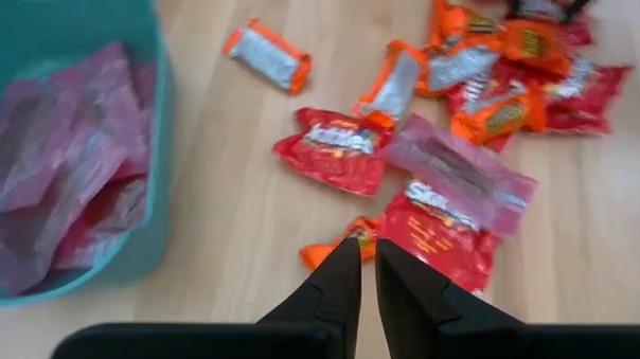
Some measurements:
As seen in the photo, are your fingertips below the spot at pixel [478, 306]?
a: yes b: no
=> b
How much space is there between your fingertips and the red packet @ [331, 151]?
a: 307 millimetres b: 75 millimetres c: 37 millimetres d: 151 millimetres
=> d
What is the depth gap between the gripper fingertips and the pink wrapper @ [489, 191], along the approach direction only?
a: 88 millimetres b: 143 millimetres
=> b
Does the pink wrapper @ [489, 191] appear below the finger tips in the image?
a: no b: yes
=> a
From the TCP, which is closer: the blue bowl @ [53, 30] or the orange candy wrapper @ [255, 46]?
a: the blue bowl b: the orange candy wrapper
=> b
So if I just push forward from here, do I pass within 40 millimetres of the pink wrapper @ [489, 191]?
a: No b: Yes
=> a
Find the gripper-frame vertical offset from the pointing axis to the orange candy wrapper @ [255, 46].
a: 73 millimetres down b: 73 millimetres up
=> b
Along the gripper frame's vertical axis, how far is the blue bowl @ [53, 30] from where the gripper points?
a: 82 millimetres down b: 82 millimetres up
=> b
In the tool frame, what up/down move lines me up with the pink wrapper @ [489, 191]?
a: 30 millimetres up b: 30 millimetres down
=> b
